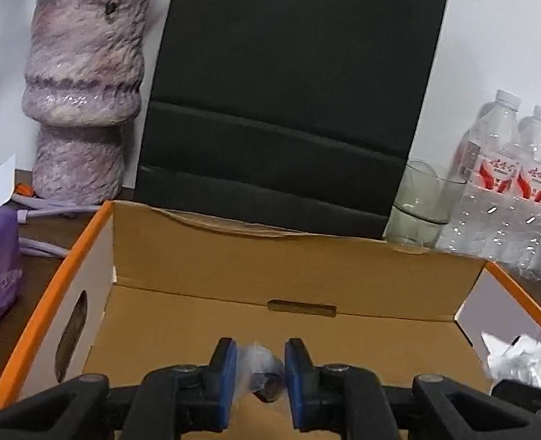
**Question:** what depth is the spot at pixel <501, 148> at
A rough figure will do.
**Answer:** About 18 inches from the camera.

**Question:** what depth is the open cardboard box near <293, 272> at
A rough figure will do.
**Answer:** About 13 inches from the camera.

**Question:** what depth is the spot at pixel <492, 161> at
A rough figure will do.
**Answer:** About 18 inches from the camera.

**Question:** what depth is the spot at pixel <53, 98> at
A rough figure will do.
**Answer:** About 15 inches from the camera.

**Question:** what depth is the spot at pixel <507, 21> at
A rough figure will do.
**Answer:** About 18 inches from the camera.

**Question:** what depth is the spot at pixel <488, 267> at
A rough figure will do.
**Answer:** About 14 inches from the camera.

